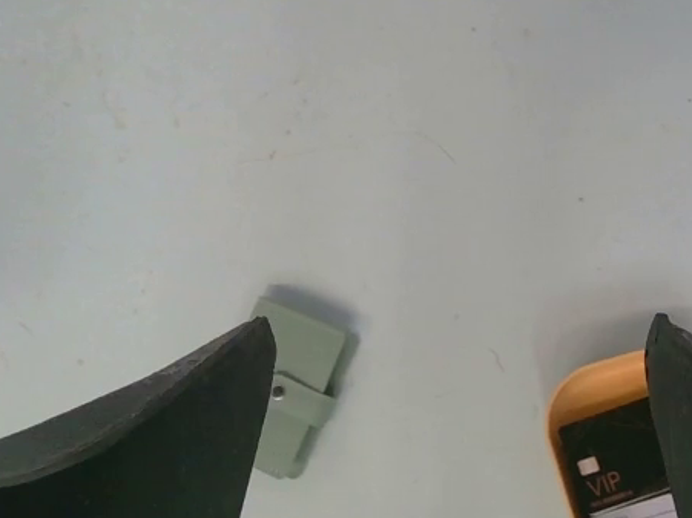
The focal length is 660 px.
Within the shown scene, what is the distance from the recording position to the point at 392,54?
494mm

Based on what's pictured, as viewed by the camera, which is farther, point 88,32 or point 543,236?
point 88,32

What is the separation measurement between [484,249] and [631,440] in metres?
0.16

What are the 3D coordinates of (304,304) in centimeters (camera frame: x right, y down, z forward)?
(-2.7, 3.2, 48.4)

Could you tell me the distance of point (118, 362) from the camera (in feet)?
1.73

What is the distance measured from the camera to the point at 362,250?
47.5 cm

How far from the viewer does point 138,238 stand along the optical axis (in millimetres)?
540

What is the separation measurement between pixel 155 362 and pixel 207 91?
21.1 cm

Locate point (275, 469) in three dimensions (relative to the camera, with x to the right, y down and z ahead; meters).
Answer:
(-0.045, 0.140, 0.453)

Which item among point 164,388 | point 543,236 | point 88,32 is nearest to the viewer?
point 164,388

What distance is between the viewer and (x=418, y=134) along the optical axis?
476 mm

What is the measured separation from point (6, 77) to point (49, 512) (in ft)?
2.04

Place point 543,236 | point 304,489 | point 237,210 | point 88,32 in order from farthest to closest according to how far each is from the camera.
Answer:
point 88,32, point 237,210, point 304,489, point 543,236

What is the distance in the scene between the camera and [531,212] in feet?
1.44

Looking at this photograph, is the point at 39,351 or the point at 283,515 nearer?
the point at 283,515

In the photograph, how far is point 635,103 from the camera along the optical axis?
0.42m

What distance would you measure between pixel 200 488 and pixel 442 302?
347 mm

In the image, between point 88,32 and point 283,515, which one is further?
point 88,32

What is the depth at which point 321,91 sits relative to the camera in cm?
50.9

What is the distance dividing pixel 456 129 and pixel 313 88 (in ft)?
0.38

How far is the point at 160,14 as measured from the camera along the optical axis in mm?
573

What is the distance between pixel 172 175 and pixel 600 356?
1.138 ft

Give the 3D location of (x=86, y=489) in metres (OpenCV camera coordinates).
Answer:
(-0.029, 0.026, 0.082)
